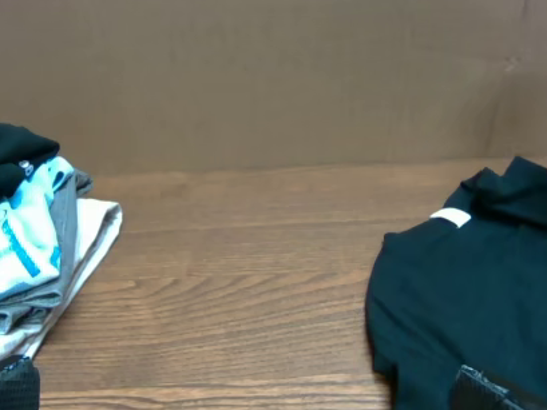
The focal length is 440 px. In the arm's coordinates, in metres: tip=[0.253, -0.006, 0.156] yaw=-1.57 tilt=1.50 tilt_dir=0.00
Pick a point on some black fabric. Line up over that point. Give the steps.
Black fabric: at (527, 294)
Going straight down, the gripper lands: below the image
Offset right in the image ≈ 0.230 m
Offset up in the image ≈ 0.219 m
Image right, in the arm's axes = (cos(yaw), sin(yaw)) = (cos(-1.57), sin(-1.57)) = (0.001, -1.000)
Image up, in the arm's axes = (-sin(yaw), cos(yaw)) = (1.000, 0.001)
Move = offset right × image right + offset up × image up = 0.230 × (0.001, -1.000) + 0.219 × (1.000, 0.001) = (0.219, -0.230) m
Target = tip + move = (0.253, -0.006) + (0.219, -0.230) = (0.472, -0.236) m
Length of the move = √(0.219² + (-0.230)²) = 0.318 m
Lined up before moving (within 0.02 m)? 0.318 ≥ 0.02, so no
